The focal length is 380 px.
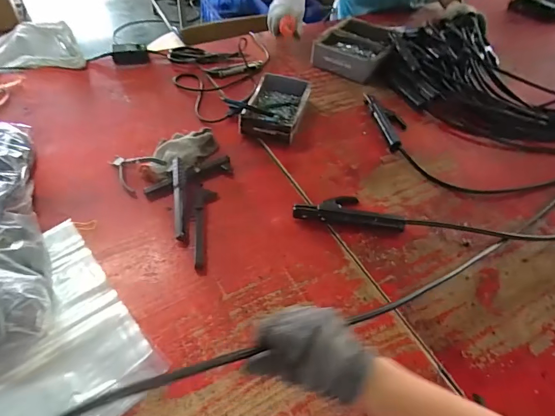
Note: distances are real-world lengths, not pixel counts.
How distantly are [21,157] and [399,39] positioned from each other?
96.5cm

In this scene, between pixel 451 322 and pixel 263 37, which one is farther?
pixel 263 37

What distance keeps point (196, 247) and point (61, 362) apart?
9.54 inches

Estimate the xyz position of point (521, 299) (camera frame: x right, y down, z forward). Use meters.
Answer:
(0.388, 0.146, 0.602)

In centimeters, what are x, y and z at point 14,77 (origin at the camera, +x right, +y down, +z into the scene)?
(-68.0, -33.7, 98.0)

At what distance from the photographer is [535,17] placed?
1.405 m

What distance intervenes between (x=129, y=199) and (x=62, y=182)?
14.4cm

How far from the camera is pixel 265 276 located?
61.4cm

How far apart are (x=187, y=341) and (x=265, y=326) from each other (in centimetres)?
22.2

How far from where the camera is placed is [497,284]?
0.616 m

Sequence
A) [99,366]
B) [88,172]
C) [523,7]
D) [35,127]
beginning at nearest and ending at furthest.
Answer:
[99,366], [88,172], [35,127], [523,7]

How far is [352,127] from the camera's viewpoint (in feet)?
2.935

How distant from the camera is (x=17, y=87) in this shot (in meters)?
0.954

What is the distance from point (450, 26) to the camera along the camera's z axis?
1.078 m

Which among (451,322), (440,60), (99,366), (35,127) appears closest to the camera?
(99,366)

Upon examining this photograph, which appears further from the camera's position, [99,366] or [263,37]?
[263,37]

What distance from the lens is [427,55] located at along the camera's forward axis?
1.027 meters

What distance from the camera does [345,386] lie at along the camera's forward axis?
0.352 metres

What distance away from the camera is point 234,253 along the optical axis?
0.638 metres

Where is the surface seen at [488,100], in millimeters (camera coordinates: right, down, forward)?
(526, -268, 949)

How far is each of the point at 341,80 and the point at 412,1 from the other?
0.652 meters

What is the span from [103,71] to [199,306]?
30.69 inches
